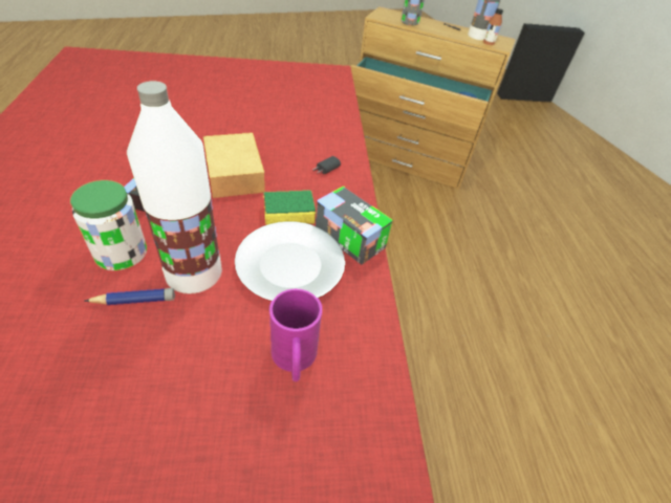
Query: Give me the depth of the box near column 353, row 224. [meters]
Result: It's roughly 0.704 meters from the lens.
Query: Which one is deeper in the image, the mug near column 295, row 315 or the spot at pixel column 288, row 116?
Result: The spot at pixel column 288, row 116 is further.
Query: From the camera's point of view, which is nearer: the charger near column 327, row 165 or the jar near column 109, row 224?
Result: The jar is nearer the lens.
Query: Q: distance between the mug near column 295, row 315 and the jar near column 109, row 224? [meters]
Result: Estimated: 0.296 meters.
